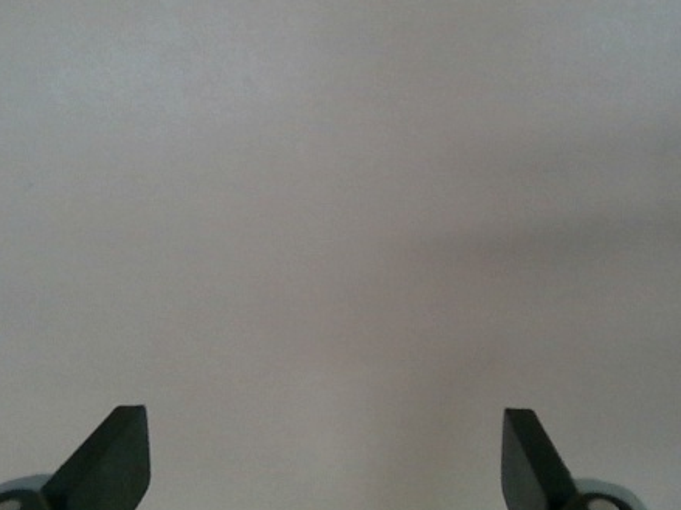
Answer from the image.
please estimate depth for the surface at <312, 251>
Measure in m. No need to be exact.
0.65 m
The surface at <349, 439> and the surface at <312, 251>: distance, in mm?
226 mm
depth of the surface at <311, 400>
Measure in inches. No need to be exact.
27 in
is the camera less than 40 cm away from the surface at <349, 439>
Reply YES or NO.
NO
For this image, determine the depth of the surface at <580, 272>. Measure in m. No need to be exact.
0.65 m
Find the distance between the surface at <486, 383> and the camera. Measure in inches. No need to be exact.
27 in
